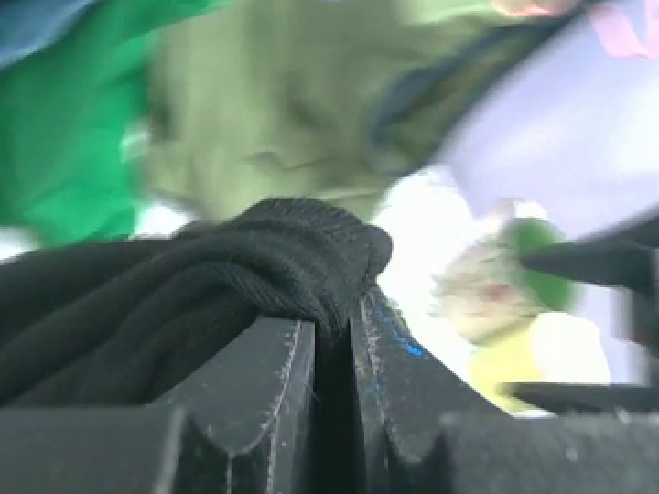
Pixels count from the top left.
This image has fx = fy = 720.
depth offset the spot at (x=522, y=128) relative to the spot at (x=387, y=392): 72.6 cm
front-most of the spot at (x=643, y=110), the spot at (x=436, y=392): the spot at (x=436, y=392)
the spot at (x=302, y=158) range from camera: 68.0 cm
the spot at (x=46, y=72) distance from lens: 41.8 cm
